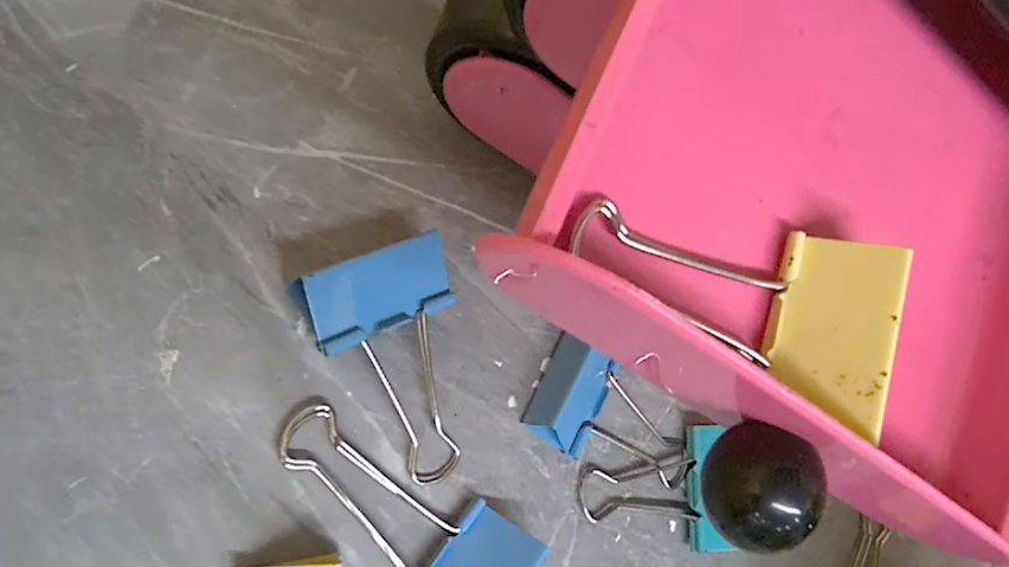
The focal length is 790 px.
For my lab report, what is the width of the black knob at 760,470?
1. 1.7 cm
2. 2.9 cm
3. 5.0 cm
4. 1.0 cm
2.
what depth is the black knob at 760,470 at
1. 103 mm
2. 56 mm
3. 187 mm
3.
